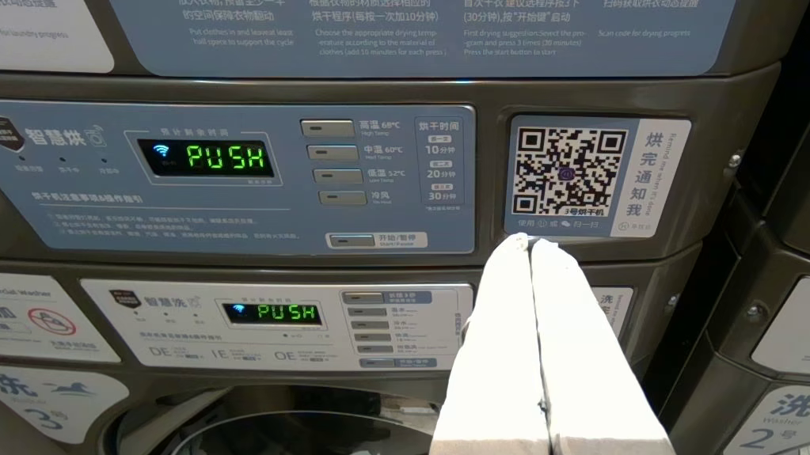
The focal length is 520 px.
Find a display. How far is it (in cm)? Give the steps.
Location: (176, 157)
Endpoints: (145, 157), (269, 159)
Span in pixels = √((269 − 145)² + (159 − 157)²) = 124 px
True span ≈ 7.1 cm
Distance from the camera = focal length × true span / span in pixels = 520 × 7.1 / 124 = 29.8 cm
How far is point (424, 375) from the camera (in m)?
0.45
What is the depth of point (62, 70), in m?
0.26
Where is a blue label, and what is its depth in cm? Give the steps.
Location: (198, 38)
Endpoints: (129, 38), (722, 38)
Span in pixels = 722 − 129 = 593 px
True span ≈ 28.4 cm
Distance from the camera = focal length × true span / span in pixels = 520 × 28.4 / 593 = 24.9 cm
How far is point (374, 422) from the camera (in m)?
0.55
